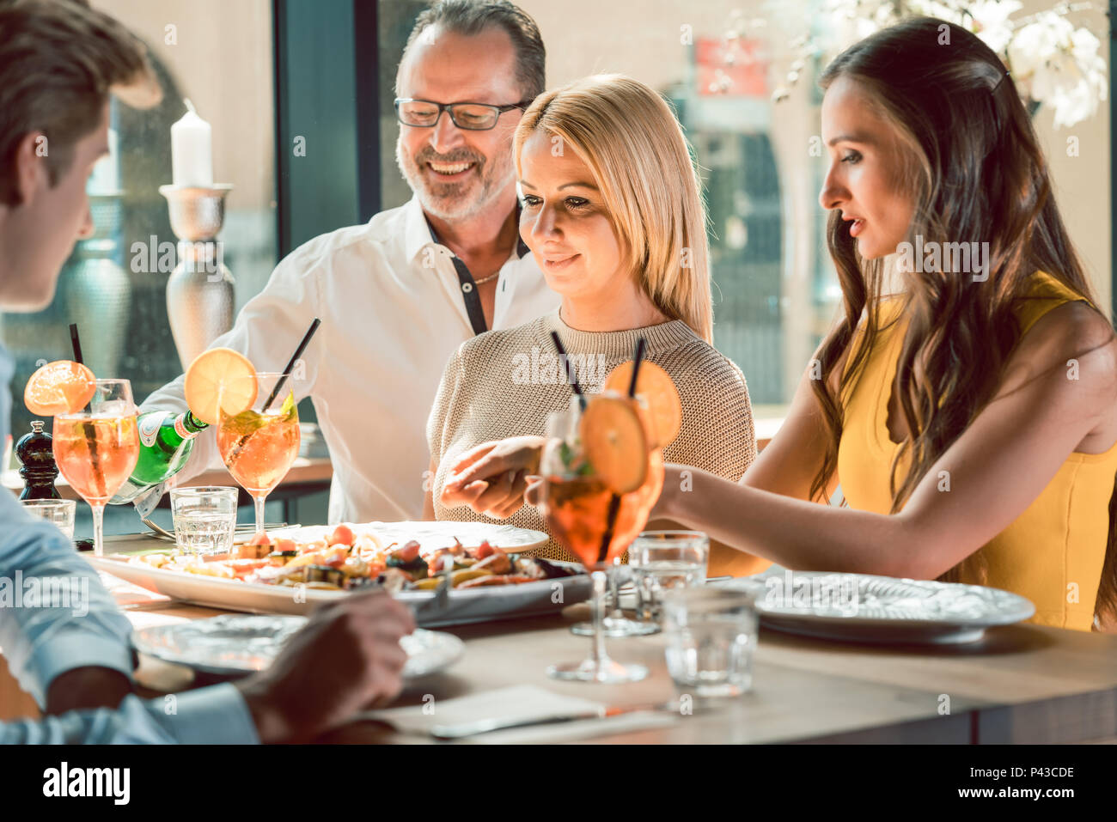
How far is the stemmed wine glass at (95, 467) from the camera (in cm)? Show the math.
Edge pixels: (97, 380), (97, 555)
Physical size ≈ 25.0 cm
Size in the image = 555 − 380 = 175 px
Focal length ≈ 1220 px
Distance = focal length × physical size / size in the image = 1220 × 25.0 / 175 = 174.3 cm
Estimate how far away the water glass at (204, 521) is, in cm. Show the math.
Edge pixels: (202, 486), (202, 555)
Physical size ≈ 9.9 cm
Size in the image = 555 − 486 = 69 px
Distance = focal length × physical size / size in the image = 1220 × 9.9 / 69 = 175.0 cm
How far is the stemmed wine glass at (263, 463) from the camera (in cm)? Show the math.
Edge pixels: (278, 374), (258, 533)
Physical size ≈ 23.6 cm
Size in the image = √((278 − 258)² + (533 − 374)²) = 160 px
Distance = focal length × physical size / size in the image = 1220 × 23.6 / 160 = 179.9 cm
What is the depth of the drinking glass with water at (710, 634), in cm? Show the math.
Edge pixels: (710, 586), (710, 697)
Physical size ≈ 9.2 cm
Size in the image = 697 − 586 = 111 px
Distance = focal length × physical size / size in the image = 1220 × 9.2 / 111 = 101.1 cm
